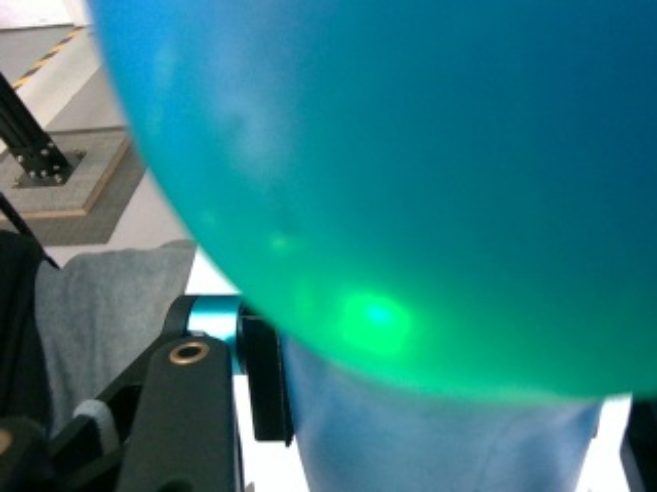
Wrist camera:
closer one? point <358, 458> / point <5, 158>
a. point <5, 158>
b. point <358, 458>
b

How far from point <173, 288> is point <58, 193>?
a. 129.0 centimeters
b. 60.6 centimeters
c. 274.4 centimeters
a

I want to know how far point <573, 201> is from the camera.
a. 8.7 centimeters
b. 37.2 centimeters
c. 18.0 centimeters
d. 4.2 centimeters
d

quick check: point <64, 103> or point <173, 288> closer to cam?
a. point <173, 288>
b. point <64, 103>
a

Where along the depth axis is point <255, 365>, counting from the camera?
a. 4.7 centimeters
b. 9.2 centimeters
b

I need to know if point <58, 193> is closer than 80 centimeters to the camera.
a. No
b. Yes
a

